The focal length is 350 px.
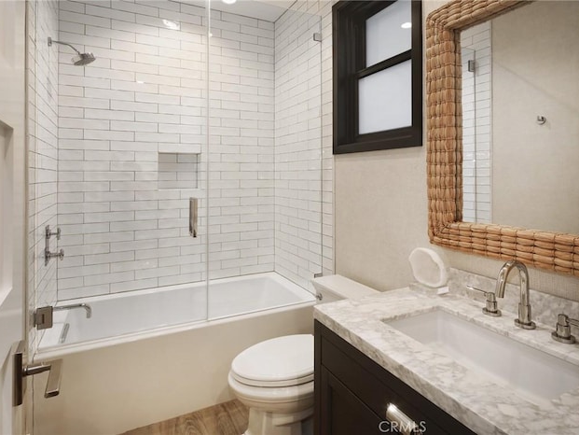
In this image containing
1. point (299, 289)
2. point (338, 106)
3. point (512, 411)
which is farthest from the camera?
point (299, 289)

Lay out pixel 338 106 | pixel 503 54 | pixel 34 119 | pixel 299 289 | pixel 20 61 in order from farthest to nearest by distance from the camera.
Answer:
pixel 299 289
pixel 338 106
pixel 34 119
pixel 503 54
pixel 20 61

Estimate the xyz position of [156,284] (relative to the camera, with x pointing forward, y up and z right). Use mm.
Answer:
(2757, -524, -1049)

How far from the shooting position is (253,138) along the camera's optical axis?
114 inches

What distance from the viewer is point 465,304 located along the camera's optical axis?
1.33 m

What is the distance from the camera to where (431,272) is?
1.49 meters

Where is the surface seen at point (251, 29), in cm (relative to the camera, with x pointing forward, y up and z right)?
(286, 153, -31)

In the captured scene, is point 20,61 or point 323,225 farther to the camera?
point 323,225

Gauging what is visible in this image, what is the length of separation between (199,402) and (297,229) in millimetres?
1354

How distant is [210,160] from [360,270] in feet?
4.75

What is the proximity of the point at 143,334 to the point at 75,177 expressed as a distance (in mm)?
1260

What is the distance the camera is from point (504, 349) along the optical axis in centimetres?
111

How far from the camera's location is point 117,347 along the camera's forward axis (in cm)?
185

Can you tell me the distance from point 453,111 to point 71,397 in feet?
7.31

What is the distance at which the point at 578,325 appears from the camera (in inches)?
40.4

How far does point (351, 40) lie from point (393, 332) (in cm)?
181

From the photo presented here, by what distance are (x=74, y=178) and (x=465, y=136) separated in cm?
244

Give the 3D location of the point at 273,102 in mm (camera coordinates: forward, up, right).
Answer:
(2962, 971, -134)

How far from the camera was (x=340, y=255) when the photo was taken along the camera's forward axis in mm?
2262

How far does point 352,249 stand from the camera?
7.01 feet

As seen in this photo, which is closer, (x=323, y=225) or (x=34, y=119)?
(x=34, y=119)

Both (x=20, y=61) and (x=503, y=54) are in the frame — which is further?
(x=503, y=54)

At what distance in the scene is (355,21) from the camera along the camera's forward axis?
2145 mm
